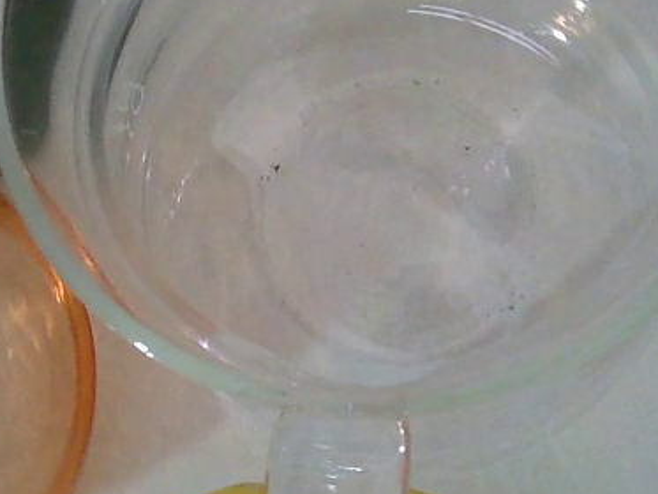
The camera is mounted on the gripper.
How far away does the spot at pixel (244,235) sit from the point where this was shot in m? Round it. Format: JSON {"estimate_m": 0.16}
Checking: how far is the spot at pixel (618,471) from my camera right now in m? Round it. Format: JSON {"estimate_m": 0.14}
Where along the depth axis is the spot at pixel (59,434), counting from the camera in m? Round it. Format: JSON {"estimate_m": 0.16}
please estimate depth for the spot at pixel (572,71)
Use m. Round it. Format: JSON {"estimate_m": 0.16}
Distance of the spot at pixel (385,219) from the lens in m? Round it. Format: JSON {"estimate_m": 0.16}
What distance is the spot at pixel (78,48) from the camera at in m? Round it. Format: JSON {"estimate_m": 0.18}
